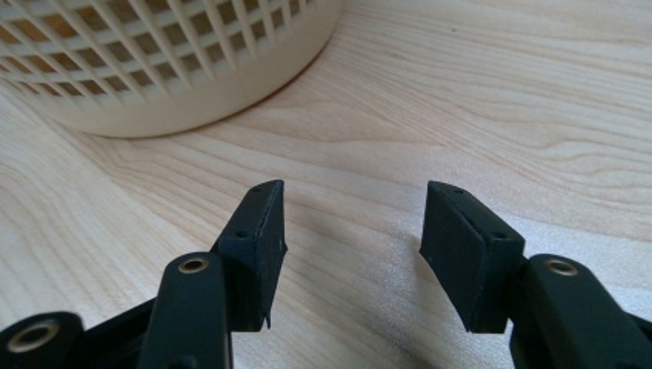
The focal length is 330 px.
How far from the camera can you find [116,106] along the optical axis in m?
0.13

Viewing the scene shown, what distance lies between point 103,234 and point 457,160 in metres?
0.14

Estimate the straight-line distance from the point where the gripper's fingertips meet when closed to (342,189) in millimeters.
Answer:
20

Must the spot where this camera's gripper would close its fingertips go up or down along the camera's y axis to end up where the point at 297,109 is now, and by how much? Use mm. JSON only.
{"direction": "up", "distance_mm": 44}

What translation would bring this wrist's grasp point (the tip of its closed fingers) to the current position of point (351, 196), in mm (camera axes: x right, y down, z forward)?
(1, -4, 17)

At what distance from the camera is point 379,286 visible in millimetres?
111

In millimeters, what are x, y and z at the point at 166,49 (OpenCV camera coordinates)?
(-55, -47, 115)

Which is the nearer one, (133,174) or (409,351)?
(409,351)

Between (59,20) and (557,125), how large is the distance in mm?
181

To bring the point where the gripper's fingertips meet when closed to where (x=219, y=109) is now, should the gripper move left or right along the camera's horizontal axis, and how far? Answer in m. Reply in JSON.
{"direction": "left", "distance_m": 0.056}

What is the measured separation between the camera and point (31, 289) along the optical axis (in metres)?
0.13

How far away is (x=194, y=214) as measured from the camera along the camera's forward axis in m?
0.13

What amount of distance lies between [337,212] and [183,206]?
63 millimetres

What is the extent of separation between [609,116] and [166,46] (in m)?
0.17

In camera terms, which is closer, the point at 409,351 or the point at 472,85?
the point at 409,351

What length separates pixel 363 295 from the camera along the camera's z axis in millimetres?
110

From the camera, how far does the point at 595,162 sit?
0.12 metres

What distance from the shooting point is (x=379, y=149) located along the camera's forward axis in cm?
13.9

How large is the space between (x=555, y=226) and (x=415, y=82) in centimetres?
8.4

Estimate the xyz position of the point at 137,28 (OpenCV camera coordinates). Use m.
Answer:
(-0.061, -0.051, 0.107)

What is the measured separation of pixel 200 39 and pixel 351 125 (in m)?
0.07

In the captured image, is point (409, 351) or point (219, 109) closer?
point (409, 351)

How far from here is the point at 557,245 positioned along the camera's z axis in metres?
0.11

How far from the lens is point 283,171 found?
0.14 meters

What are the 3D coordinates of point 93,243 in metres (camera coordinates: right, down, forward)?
(-0.093, 0.023, 0.133)
